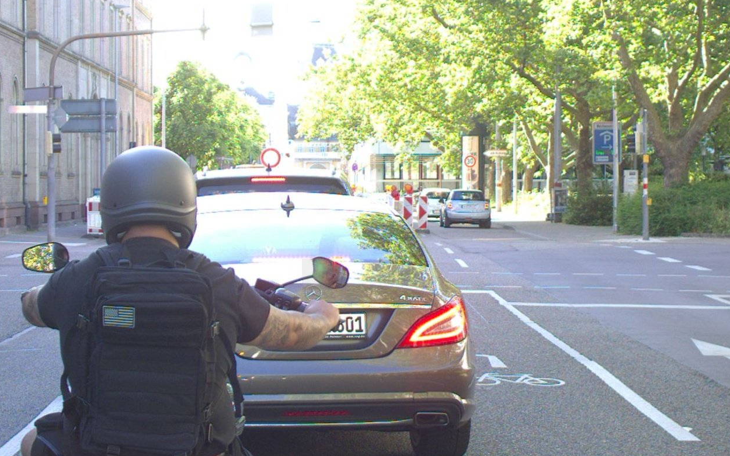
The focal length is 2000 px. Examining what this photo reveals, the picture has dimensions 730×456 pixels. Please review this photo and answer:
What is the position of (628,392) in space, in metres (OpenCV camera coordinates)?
(1.91, 1.19, 14.57)

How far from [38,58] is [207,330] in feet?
184

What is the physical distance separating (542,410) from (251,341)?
8.37m

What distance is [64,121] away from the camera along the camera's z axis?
208 ft

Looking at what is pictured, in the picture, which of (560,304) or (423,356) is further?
(560,304)

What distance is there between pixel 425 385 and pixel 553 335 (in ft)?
34.0

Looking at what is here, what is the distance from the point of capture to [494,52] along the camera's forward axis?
2879 inches

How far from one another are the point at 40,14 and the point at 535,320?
134ft

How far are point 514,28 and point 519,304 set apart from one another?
45757 millimetres

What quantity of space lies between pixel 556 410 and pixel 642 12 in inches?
1821

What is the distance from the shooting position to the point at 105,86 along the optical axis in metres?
73.7

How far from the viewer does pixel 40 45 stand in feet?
197

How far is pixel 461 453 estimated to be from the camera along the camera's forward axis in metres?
10.5

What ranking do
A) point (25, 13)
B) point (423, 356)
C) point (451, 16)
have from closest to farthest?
point (423, 356), point (25, 13), point (451, 16)

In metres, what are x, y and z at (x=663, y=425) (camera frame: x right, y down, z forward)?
(1.87, 1.23, 12.57)

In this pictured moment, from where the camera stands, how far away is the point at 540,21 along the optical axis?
7168 cm

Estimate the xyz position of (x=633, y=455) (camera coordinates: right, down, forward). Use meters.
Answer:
(1.49, 1.26, 11.16)

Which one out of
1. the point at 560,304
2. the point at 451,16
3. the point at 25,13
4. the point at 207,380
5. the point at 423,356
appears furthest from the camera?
the point at 451,16

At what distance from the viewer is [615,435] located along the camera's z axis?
12.0m

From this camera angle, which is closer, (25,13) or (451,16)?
(25,13)

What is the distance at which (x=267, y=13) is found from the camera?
51812 mm

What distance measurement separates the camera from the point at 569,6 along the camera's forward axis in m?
57.4

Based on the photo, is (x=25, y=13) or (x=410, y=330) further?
(x=25, y=13)
